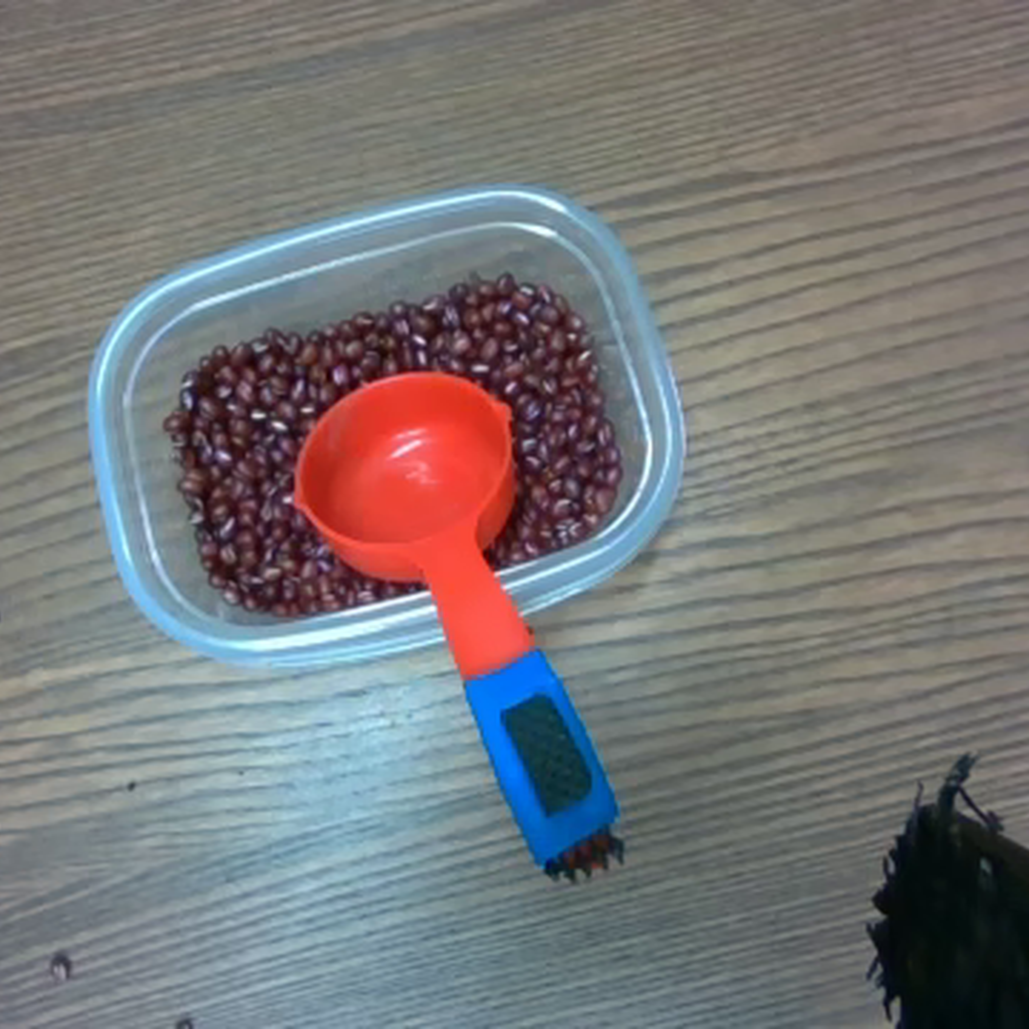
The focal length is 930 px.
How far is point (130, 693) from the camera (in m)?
0.319
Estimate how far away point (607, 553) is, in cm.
24.6
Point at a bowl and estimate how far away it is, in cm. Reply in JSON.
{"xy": [355, 261], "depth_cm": 27.1}
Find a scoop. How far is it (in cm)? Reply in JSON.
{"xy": [407, 481], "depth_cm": 29.2}
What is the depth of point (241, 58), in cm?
35.5
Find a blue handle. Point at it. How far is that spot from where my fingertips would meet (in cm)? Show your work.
Where the fingertips would meet: pixel (445, 851), depth ~ 9.5 cm
Blue handle: pixel (553, 776), depth ~ 20.6 cm
Forward = object depth - fingertip depth = 20.6 - 9.5 = 11.1 cm
Right of the fingertips ~ 2.4 cm
Down from the fingertips ~ 2.4 cm
Straight-line distance = sqrt(forward**2 + right**2 + down**2) = sqrt(11.1**2 + 2.4**2 + 2.4**2) = 11.6 cm
